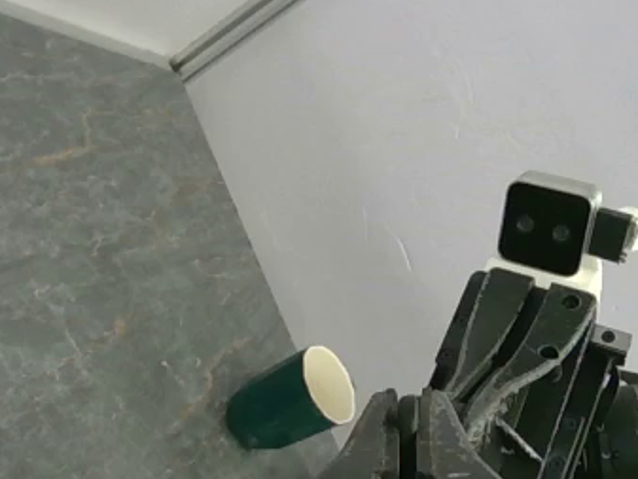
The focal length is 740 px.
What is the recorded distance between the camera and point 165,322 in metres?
0.757

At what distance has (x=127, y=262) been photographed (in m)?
0.757

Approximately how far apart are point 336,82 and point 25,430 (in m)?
0.569

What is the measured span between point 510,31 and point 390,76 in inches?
6.03

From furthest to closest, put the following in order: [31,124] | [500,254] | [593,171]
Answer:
[593,171] → [31,124] → [500,254]

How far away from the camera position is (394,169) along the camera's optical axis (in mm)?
919

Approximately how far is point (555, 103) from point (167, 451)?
0.552 metres

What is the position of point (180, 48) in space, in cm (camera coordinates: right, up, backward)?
(-17.7, 24.8, -103.3)

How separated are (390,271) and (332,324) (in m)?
0.105

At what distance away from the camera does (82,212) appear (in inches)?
29.15

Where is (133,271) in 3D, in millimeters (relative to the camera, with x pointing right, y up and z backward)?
(-179, -33, -755)

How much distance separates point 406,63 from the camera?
916 millimetres

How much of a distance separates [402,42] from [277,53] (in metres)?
0.174

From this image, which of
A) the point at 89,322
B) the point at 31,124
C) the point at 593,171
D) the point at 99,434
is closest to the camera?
the point at 99,434

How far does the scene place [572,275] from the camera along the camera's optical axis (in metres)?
0.347

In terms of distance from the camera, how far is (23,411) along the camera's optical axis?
1.900 feet

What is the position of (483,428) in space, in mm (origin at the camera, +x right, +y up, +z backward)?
(57, -65, -247)

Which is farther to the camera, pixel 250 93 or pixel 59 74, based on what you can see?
pixel 250 93

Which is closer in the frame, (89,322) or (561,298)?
(561,298)

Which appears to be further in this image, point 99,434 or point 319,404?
point 319,404

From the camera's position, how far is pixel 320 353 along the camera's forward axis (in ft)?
2.420

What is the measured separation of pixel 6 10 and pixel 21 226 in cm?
25.4

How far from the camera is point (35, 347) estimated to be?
0.617 m
